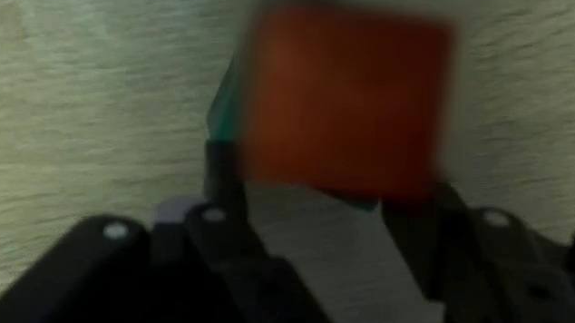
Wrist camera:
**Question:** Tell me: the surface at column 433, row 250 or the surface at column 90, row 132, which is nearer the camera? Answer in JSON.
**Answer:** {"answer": "surface at column 433, row 250"}

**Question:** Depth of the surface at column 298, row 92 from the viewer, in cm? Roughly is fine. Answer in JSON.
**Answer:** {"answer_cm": 15}

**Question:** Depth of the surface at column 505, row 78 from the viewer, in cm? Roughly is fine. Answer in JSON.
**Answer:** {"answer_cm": 24}

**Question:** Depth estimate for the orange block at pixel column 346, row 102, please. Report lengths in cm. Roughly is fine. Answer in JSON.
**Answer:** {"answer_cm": 15}

